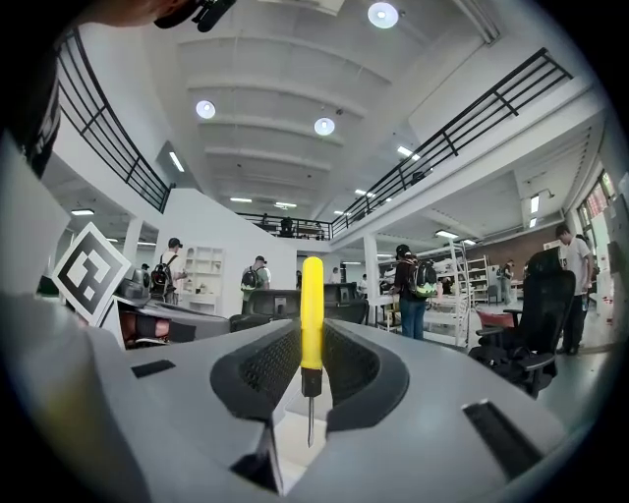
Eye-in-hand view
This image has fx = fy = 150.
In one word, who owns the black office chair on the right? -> Unknown
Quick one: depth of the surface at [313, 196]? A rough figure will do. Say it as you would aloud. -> six hundred eighty-one centimetres
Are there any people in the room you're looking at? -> Yes, several people are standing around the room.
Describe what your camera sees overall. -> I see a fisheye view of a large, bright indoor workspace with a white ceiling, round lights and an upper level with dark railings. My gripper is in the foreground, with a yellow-handled tool upright between its dark fingers. Behind it are people, office chairs, shelves and a black-and-white marker panel on the left.
